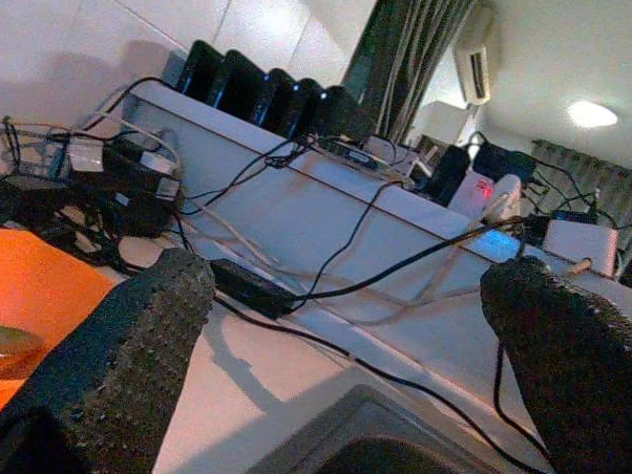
Tell me the distance from the viewpoint to pixel (x=3, y=116). Use centimetres. Reply in plain English. Approximately 64.5 centimeters.
From where this photo was taken, how far away is pixel (x=312, y=135)? Use centimetres. Reply in plain English. About 56.3 centimeters.
Does the camera see pixel (x=290, y=205) from a shorter distance than pixel (x=198, y=84)? (yes/no) Yes.
